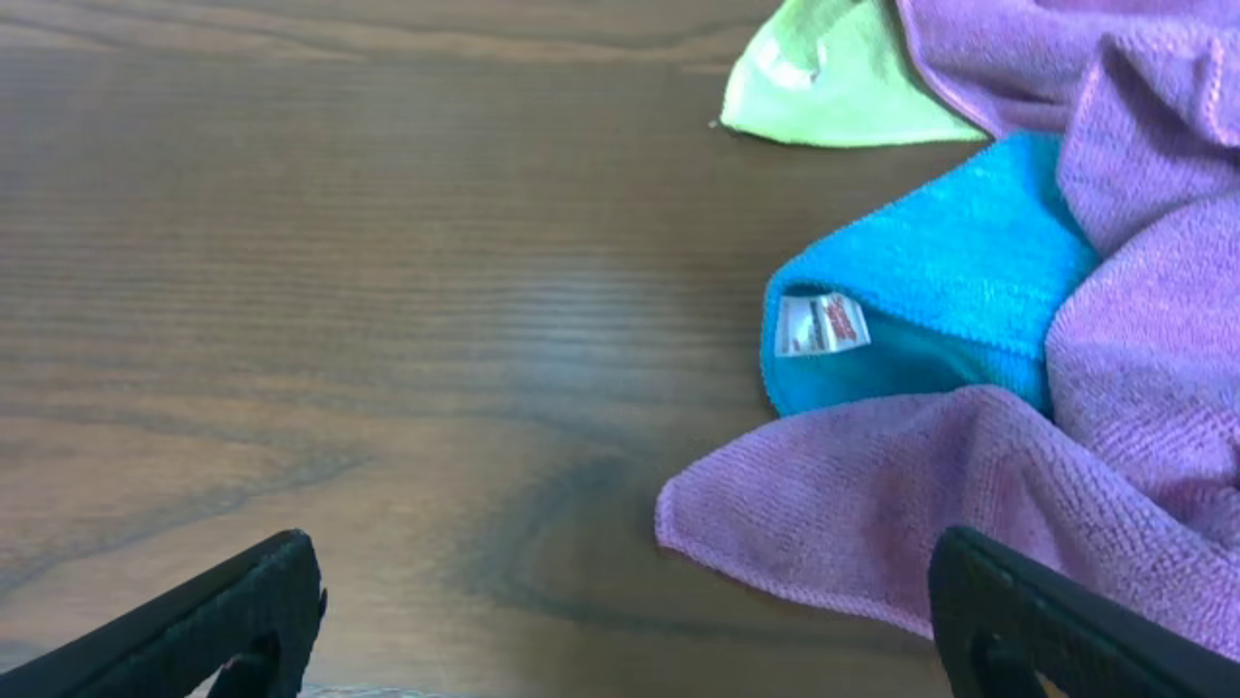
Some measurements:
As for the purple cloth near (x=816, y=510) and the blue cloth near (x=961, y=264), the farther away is the blue cloth.
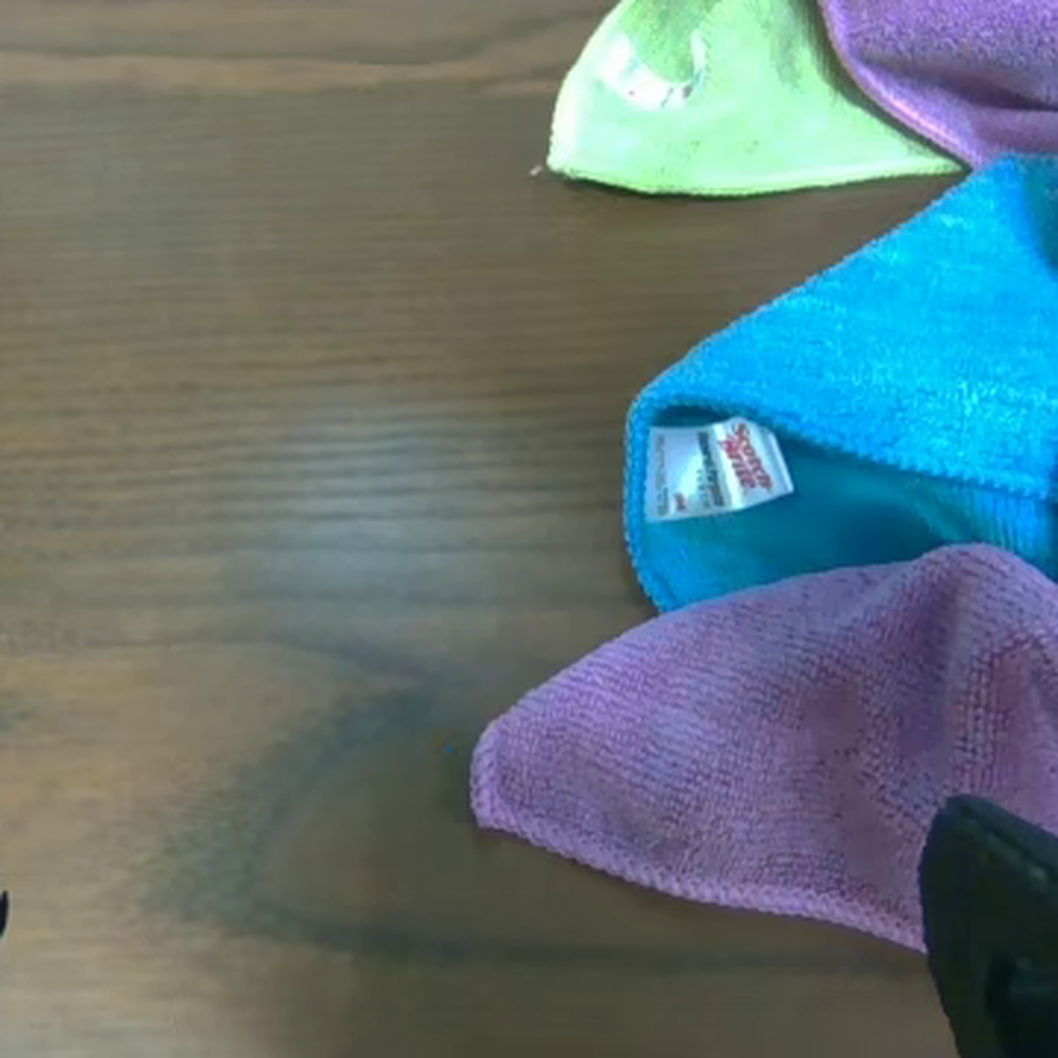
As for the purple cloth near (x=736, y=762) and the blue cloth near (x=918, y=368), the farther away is the blue cloth.
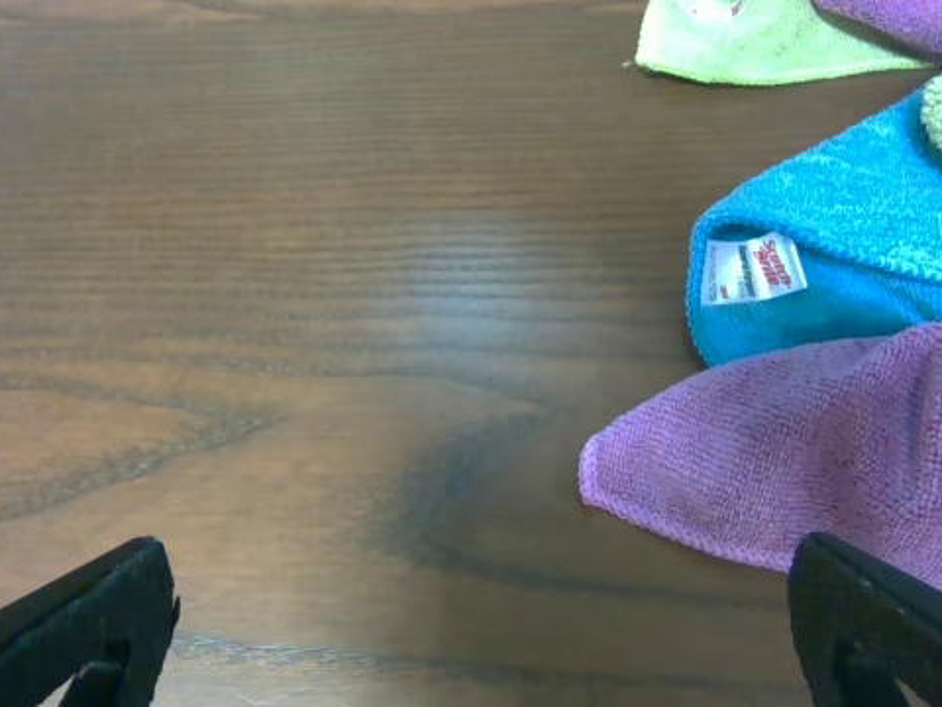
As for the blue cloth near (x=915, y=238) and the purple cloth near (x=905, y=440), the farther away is the blue cloth.
